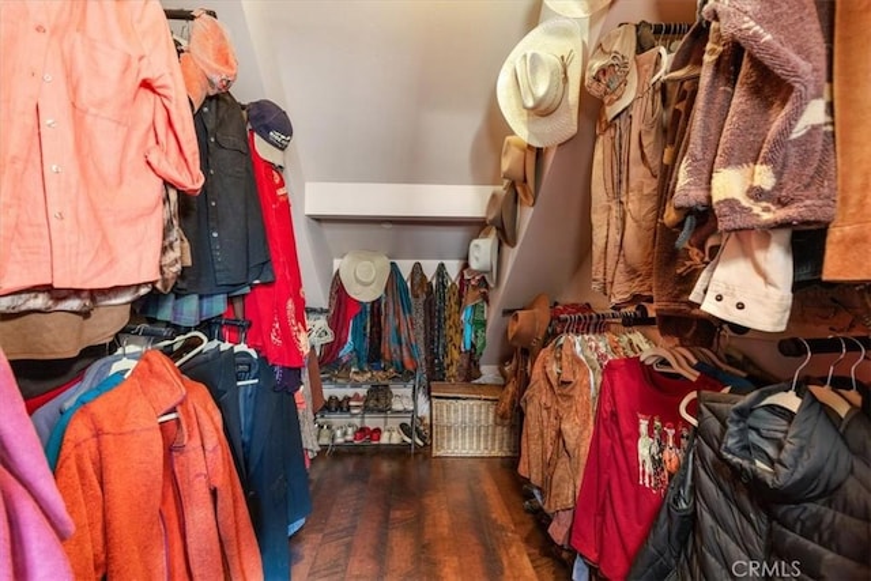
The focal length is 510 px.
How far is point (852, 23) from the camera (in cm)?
70.1
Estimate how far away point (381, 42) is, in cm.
184.3
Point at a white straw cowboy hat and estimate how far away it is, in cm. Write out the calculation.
Pixel: (543, 83)
Opposite edges: (531, 144), (557, 18)
Span in pixels = √((557 - 531)² + (144 - 18)²) = 129 px
Physical span ≈ 38.2 cm
Depth = focal length · physical span / span in pixels = 510 · 38.2 / 129 = 151.0 cm
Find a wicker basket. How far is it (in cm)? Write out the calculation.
Pixel: (470, 422)
Opposite edges: (430, 392), (516, 452)
Span in pixels = √((516 - 430)² + (452 - 392)²) = 105 px
Physical span ≈ 57.9 cm
Depth = focal length · physical span / span in pixels = 510 · 57.9 / 105 = 281.2 cm
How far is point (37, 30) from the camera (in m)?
0.898
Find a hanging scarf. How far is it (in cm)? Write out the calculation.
Pixel: (440, 321)
Opposite edges: (438, 380), (441, 263)
Span in pixels = √((441 - 438)² + (380 - 263)²) = 117 px
Physical span ≈ 72.0 cm
Depth = focal length · physical span / span in pixels = 510 · 72.0 / 117 = 313.8 cm
